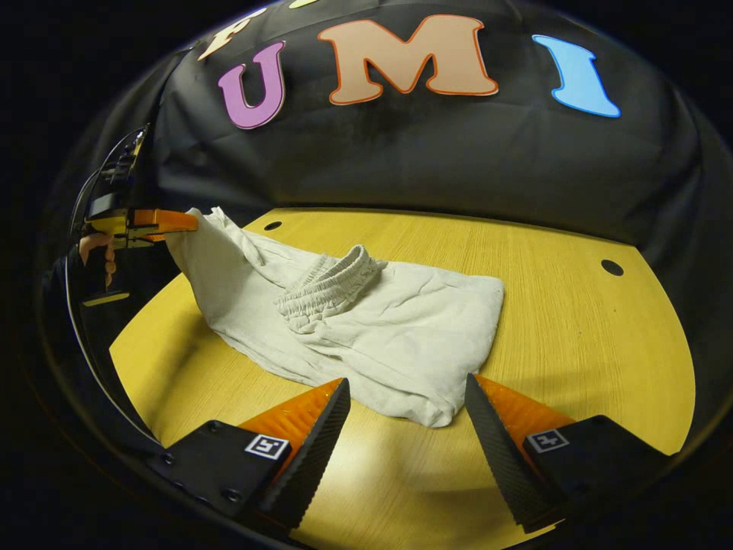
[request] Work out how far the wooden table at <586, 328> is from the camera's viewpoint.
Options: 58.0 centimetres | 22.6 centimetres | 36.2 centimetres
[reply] 22.6 centimetres
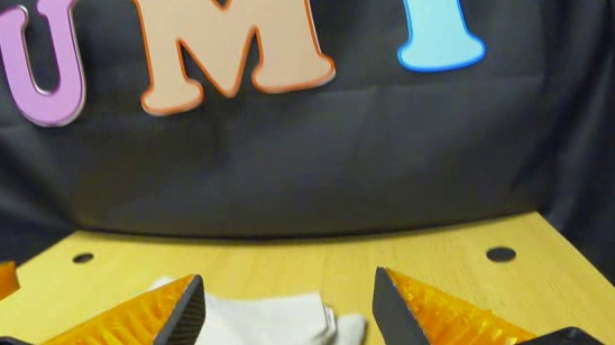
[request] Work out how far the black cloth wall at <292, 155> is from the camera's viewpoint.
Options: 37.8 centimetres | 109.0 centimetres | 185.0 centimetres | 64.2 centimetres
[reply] 64.2 centimetres
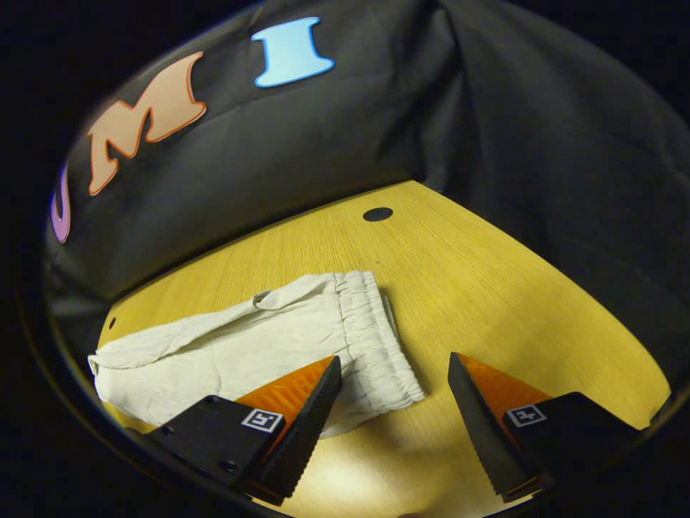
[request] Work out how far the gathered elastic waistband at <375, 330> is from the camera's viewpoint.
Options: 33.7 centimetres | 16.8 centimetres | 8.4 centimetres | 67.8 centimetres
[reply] 16.8 centimetres
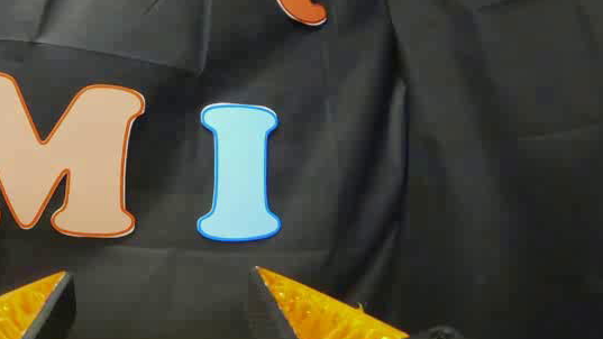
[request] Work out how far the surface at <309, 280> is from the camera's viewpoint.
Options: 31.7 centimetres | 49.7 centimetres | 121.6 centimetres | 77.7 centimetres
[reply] 77.7 centimetres
